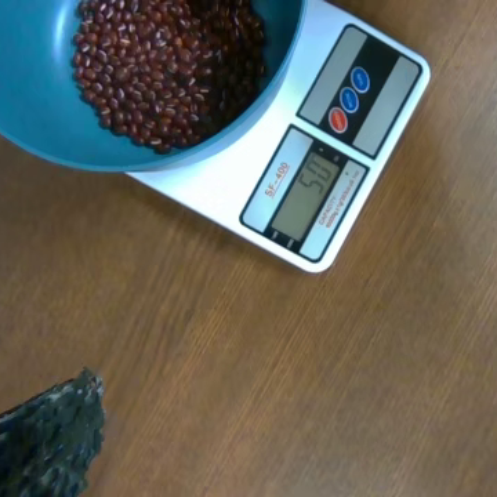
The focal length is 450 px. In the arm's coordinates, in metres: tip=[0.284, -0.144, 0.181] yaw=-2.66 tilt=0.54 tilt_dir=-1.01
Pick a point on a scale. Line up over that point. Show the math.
Scale: pixel (286, 180)
Going straight down, the gripper lands at: (330, 327)
Offset right in the picture ≈ -0.027 m
Offset up in the picture ≈ 0.089 m
Picture right, in the arm's axes = (cos(yaw), sin(yaw)) = (cos(-2.66), sin(-2.66)) = (-0.886, -0.463)
Picture up, in the arm's axes = (-sin(yaw), cos(yaw)) = (0.463, -0.886)
Move = offset right × picture right + offset up × picture up = -0.027 × (-0.886, -0.463) + 0.089 × (0.463, -0.886) = (0.065, -0.066) m
Goal = tip + move = (0.284, -0.144) + (0.065, -0.066) = (0.349, -0.210) m
Length of the move = √(0.065² + (-0.066)²) = 0.093 m
Already lined up (within 0.02 m)? 0.093 ≥ 0.02, so no
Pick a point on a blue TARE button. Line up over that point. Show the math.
Blue TARE button: pixel (361, 80)
Going straight down, the gripper lands at: (330, 327)
Offset right in the picture ≈ 0.019 m
Offset up in the picture ≈ 0.153 m
Picture right, in the arm's axes = (cos(yaw), sin(yaw)) = (cos(-2.66), sin(-2.66)) = (-0.886, -0.463)
Picture up, in the arm's axes = (-sin(yaw), cos(yaw)) = (0.463, -0.886)
Move = offset right × picture right + offset up × picture up = 0.019 × (-0.886, -0.463) + 0.153 × (0.463, -0.886) = (0.054, -0.144) m
Goal = tip + move = (0.284, -0.144) + (0.054, -0.144) = (0.338, -0.288) m
Length of the move = √(0.054² + (-0.144)²) = 0.154 m
Already lined up (within 0.02 m)? 0.154 ≥ 0.02, so no
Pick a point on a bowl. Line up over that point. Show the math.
Bowl: pixel (2, 36)
Going straight down, the gripper lands at: (330, 327)
Offset right in the picture ≈ -0.165 m
Offset up in the picture ≈ 0.150 m
Picture right, in the arm's axes = (cos(yaw), sin(yaw)) = (cos(-2.66), sin(-2.66)) = (-0.886, -0.463)
Picture up, in the arm's axes = (-sin(yaw), cos(yaw)) = (0.463, -0.886)
Move = offset right × picture right + offset up × picture up = -0.165 × (-0.886, -0.463) + 0.150 × (0.463, -0.886) = (0.216, -0.057) m
Goal = tip + move = (0.284, -0.144) + (0.216, -0.057) = (0.500, -0.201) m
Length of the move = √(0.216² + (-0.057)²) = 0.223 m
Already lined up (within 0.02 m)? 0.223 ≥ 0.02, so no
